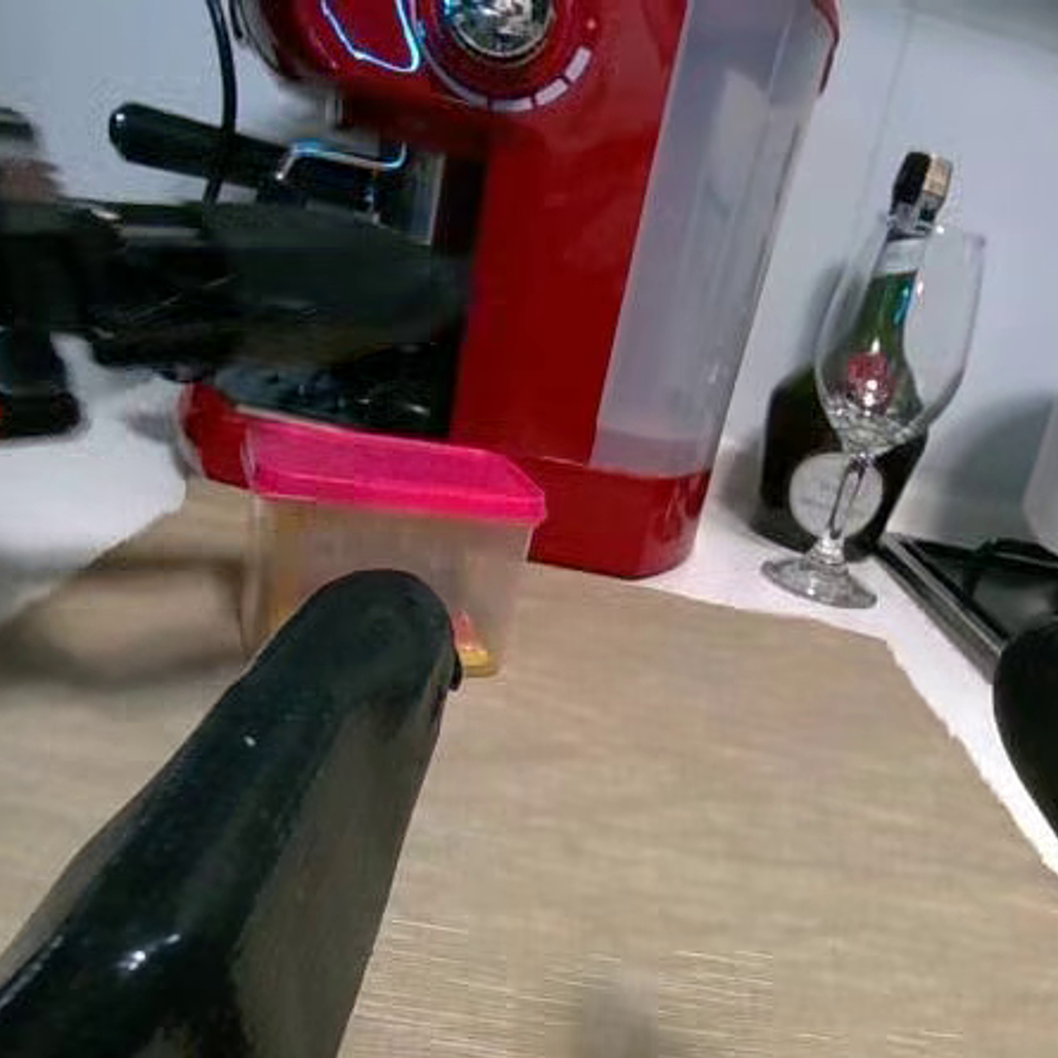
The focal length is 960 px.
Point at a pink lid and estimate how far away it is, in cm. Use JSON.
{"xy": [393, 469], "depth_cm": 30.6}
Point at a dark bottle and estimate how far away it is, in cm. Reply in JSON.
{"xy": [792, 448], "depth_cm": 59.5}
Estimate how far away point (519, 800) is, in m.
0.267
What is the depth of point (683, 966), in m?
0.219
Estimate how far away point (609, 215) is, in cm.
42.0
